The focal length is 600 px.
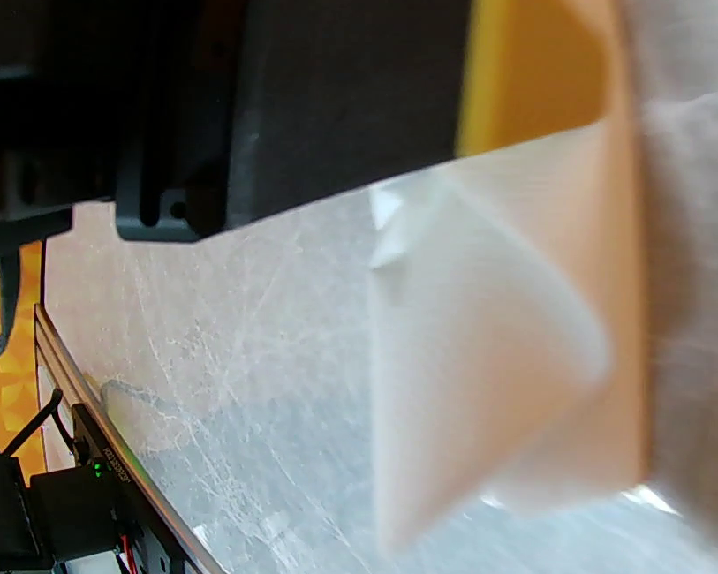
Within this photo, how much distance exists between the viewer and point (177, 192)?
0.09m

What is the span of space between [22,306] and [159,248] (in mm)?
406

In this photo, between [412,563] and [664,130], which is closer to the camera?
[664,130]

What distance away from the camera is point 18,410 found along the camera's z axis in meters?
0.61

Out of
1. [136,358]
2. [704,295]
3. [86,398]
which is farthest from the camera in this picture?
[86,398]

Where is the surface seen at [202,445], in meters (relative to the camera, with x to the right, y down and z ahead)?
(-0.073, 0.072, 0.260)

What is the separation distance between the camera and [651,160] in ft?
0.35

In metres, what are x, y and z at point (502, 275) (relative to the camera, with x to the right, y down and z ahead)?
(0.031, -0.002, 0.127)

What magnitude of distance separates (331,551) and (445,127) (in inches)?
6.30

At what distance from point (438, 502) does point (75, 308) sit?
379mm

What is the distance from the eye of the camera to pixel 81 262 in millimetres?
411

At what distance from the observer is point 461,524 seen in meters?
0.15

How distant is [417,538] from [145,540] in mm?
236

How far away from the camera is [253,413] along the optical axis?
223 millimetres

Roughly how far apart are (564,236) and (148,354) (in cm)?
24.9

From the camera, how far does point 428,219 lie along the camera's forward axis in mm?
144

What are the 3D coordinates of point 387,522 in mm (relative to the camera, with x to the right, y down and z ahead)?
(7, 69, 165)

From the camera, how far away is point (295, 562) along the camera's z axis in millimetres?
210

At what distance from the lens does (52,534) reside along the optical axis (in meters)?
0.32

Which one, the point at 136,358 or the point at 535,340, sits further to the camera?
the point at 136,358

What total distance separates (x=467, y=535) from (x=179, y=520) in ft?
0.69

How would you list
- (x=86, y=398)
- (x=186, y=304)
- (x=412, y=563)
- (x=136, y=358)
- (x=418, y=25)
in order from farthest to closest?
(x=86, y=398) > (x=136, y=358) > (x=186, y=304) > (x=412, y=563) > (x=418, y=25)

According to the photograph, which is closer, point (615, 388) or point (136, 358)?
point (615, 388)
